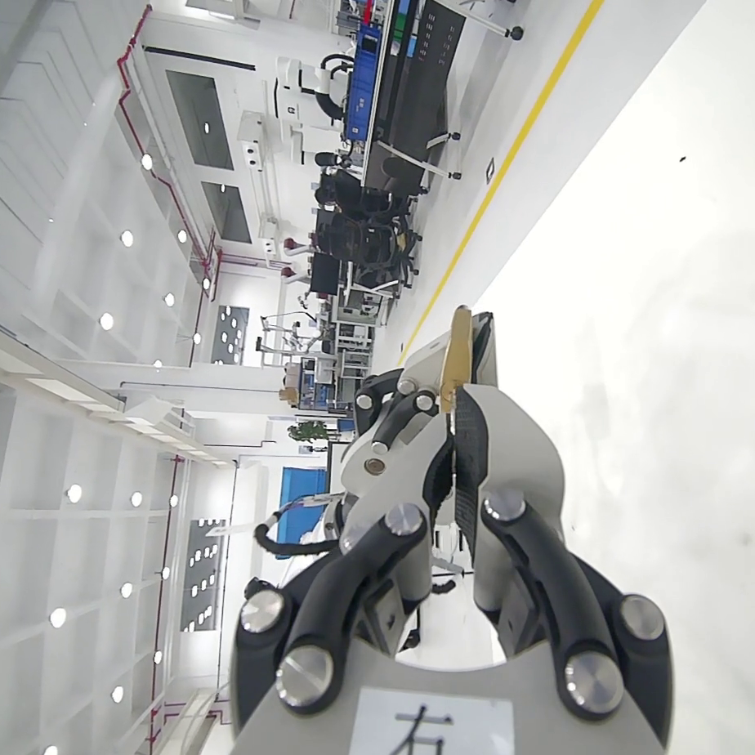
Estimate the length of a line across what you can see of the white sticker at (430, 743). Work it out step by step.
Actual size ~ 2.2 cm
Opposite edges: (352, 736), (514, 751)
Apparent size = sqrt((514 - 352)**2 + (751 - 736)**2) = 163 px
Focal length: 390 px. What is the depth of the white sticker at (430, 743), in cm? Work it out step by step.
Depth = focal length * actual size / apparent size = 390 * 2.2 / 163 = 5.3 cm
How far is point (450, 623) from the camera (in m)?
2.727
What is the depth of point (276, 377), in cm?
493.9
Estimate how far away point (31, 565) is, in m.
3.071
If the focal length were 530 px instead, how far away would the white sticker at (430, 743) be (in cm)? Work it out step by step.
Depth = focal length * actual size / apparent size = 530 * 2.2 / 163 = 7.2 cm
